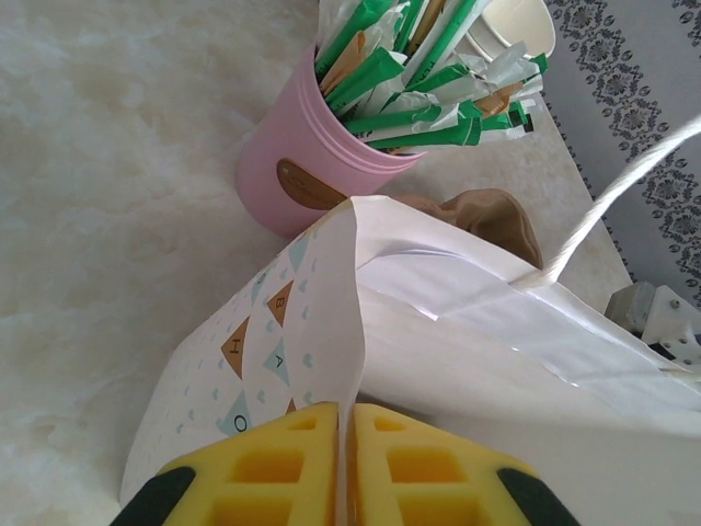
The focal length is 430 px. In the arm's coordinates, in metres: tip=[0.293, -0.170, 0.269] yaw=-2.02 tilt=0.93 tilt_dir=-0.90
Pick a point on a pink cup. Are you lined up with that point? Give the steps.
Pink cup: at (302, 163)
Going straight down, the gripper lands at: (163, 423)
Offset right in the image ≈ 0.050 m
Offset up in the image ≈ 0.166 m
Image right, in the arm's axes = (cos(yaw), sin(yaw)) = (cos(-2.02), sin(-2.02)) = (-0.434, -0.901)
Image up, in the arm's axes = (-sin(yaw), cos(yaw)) = (0.901, -0.434)
Move = offset right · image right + offset up · image up = 0.050 · (-0.434, -0.901) + 0.166 · (0.901, -0.434) = (0.128, -0.117) m
Target = tip + move = (0.293, -0.170) + (0.128, -0.117) = (0.421, -0.287) m
Distance to move = √(0.128² + (-0.117)²) = 0.173 m
Lined up (within 0.02 m)? 0.173 ≥ 0.02, so no
